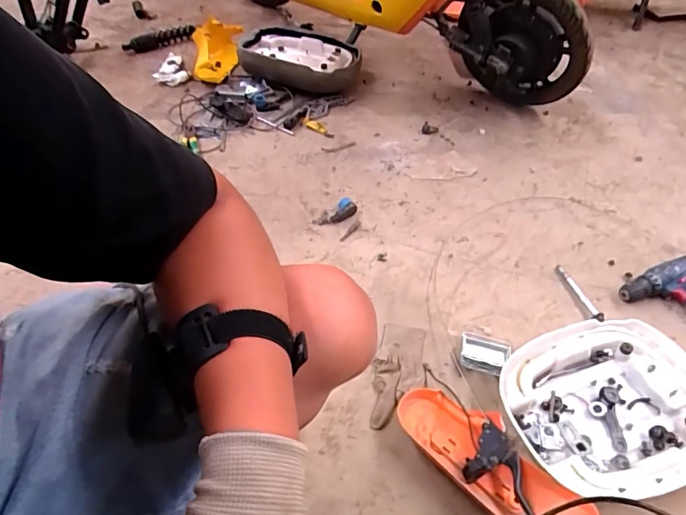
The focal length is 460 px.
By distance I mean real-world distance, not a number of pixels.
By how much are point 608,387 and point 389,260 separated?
0.470 metres

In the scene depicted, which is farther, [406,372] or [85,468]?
[406,372]

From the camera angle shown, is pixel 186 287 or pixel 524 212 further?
pixel 524 212

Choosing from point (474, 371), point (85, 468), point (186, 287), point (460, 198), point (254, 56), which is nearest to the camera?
point (186, 287)

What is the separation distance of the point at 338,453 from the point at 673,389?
59.2 cm

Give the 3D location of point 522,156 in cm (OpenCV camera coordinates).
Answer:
(52.3, -29.5, 133.8)

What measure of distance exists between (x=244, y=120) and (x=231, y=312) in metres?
1.130

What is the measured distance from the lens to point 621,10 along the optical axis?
7.230 feet

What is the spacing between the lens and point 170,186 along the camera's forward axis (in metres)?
0.301

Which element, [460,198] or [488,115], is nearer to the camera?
[460,198]

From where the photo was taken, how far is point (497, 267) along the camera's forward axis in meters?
1.014

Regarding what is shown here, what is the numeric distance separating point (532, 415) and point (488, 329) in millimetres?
186

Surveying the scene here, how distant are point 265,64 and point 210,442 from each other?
1351 millimetres

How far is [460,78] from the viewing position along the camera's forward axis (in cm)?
161.7

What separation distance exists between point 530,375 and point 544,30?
957 mm

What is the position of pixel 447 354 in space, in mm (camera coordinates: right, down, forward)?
(195, 181, 860)

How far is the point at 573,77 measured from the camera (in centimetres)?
134.1

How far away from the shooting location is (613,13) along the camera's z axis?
2.217 m

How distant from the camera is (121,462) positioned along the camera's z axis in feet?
1.194

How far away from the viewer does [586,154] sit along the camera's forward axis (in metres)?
1.352

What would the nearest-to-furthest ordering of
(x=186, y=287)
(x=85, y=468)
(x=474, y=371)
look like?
1. (x=186, y=287)
2. (x=85, y=468)
3. (x=474, y=371)

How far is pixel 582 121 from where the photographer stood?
1.476 meters

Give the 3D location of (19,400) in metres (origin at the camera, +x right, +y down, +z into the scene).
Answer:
(-0.256, 0.113, 0.364)
